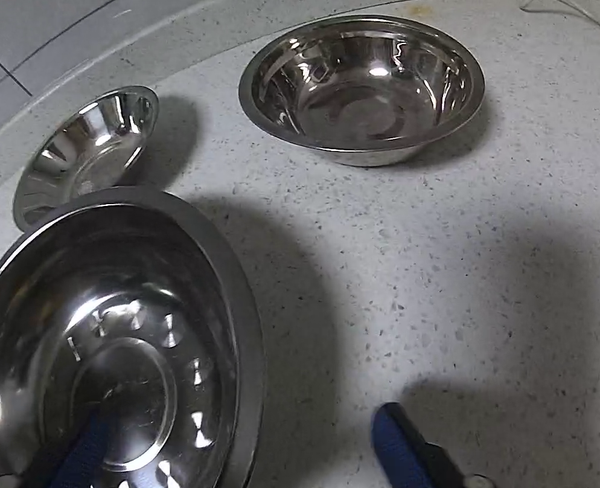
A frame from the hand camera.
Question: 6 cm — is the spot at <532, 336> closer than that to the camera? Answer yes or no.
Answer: no

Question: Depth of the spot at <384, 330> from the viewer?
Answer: roughly 15.0 cm

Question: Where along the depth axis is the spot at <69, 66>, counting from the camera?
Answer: roughly 23.1 cm

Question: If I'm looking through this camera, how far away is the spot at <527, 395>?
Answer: roughly 12.3 cm

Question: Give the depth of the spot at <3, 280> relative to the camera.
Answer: roughly 15.1 cm

